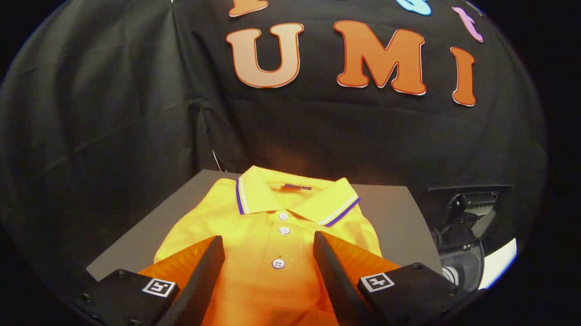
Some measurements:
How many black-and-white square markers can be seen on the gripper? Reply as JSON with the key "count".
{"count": 2}

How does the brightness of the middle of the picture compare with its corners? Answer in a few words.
Bright middle, dark corners

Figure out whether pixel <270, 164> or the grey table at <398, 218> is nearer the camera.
The grey table at <398, 218> sits closer.

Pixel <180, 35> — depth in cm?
Roughly 54.8 cm.

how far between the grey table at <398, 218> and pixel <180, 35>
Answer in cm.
~104.8 cm

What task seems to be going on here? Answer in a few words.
Handling or folding a garment

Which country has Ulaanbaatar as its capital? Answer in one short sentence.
Ulaanbaatar is the capital of Mongolia.

